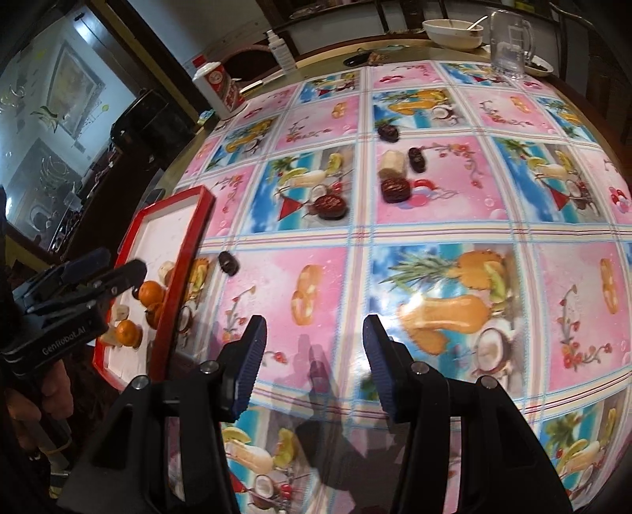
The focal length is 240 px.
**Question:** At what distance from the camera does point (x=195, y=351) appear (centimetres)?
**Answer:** 22.0 centimetres

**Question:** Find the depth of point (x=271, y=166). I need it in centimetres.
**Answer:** 31.1 centimetres

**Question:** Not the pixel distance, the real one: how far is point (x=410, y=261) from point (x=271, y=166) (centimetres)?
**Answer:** 22.6 centimetres

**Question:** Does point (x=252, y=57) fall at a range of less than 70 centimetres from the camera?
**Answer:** No

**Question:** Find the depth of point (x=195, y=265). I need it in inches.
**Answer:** 10.9 inches

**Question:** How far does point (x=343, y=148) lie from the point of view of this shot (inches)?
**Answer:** 10.7 inches

